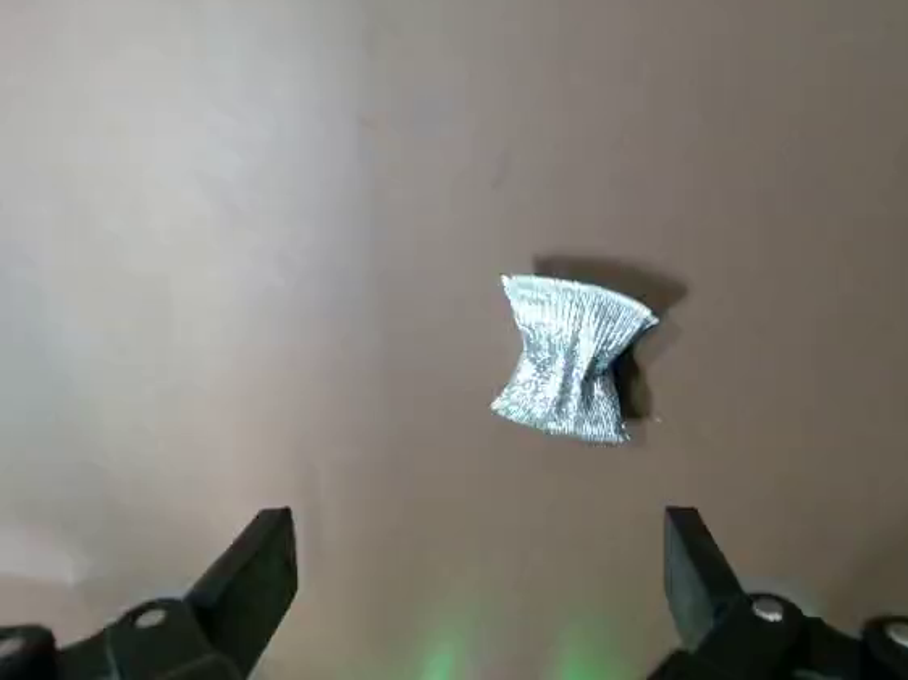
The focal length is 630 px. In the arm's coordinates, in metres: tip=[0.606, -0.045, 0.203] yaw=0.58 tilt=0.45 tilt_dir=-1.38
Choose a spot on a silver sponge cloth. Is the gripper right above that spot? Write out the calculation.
Silver sponge cloth: at (569, 359)
Spot straight below the gripper: (572, 207)
Error right in the picture: about 0.003 m
Error up in the picture: about -0.085 m
Picture right, in the arm's axes = (cos(yaw), sin(yaw)) = (cos(0.58), sin(0.58)) = (0.836, 0.548)
Picture up, in the arm's axes = (-sin(yaw), cos(yaw)) = (-0.548, 0.836)
Move = error right * picture right + error up * picture up = 0.003 * (0.836, 0.548) + (-0.085) * (-0.548, 0.836) = (0.049, -0.069) m
New position = tip + move = (0.606, -0.045) + (0.049, -0.069) = (0.655, -0.114) m
Distance to move = sqrt(0.049^2 + (-0.069)^2) = 0.085 m
Lined up (within 0.02 m)? 0.085 >= 0.02, so no
